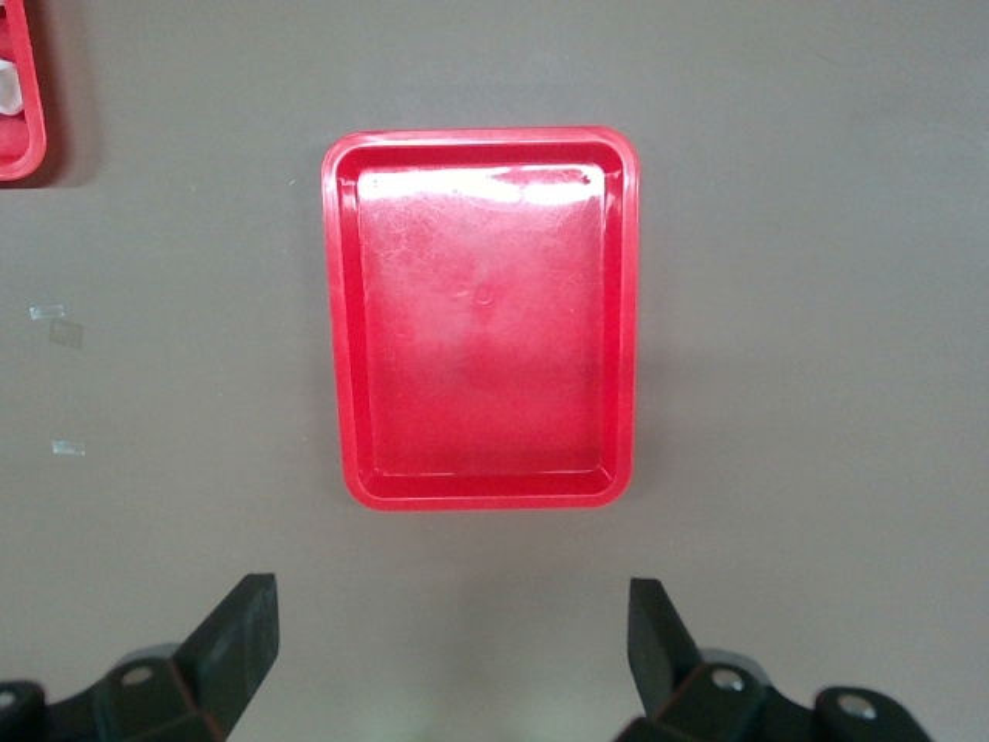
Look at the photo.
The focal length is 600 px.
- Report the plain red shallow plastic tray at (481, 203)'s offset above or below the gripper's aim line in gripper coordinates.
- Up: 16.6 cm.
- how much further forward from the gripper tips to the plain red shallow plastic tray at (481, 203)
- Approx. 38.5 cm.
